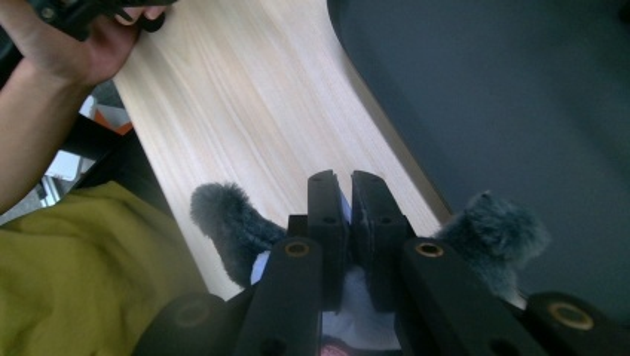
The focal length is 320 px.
<question>i need the depth for point 352,116</question>
<answer>Roughly 22.3 cm</answer>
<question>i need the depth for point 541,141</question>
<answer>Roughly 19.1 cm</answer>
<question>i need the depth for point 51,74</question>
<answer>Roughly 25.3 cm</answer>
<question>i need the depth for point 458,137</question>
<answer>Roughly 20.3 cm</answer>
<question>i need the depth for point 232,171</question>
<answer>Roughly 24.5 cm</answer>
<question>i need the depth for point 483,82</question>
<answer>Roughly 20.2 cm</answer>
<question>At what distance from the camera does point 241,45 appear?</question>
<answer>Roughly 25.2 cm</answer>
